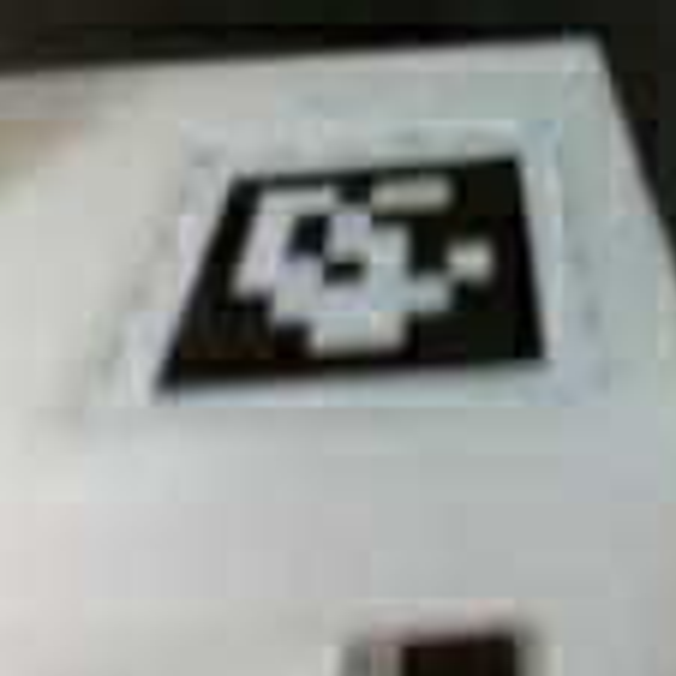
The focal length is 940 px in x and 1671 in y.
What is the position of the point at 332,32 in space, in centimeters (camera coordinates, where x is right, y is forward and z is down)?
(-0.1, 13.4, -2.4)

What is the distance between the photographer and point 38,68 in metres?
0.138

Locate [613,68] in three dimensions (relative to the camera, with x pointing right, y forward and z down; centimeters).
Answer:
(3.9, 13.0, -2.2)

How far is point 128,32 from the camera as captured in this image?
5.37 inches

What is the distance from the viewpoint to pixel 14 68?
13.9 centimetres

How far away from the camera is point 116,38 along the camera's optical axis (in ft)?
0.449

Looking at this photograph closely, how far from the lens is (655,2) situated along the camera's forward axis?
0.420 ft

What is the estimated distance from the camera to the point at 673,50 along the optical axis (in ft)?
0.424

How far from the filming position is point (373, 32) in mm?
133

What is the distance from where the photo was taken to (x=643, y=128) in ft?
0.432

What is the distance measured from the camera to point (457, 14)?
0.131 metres
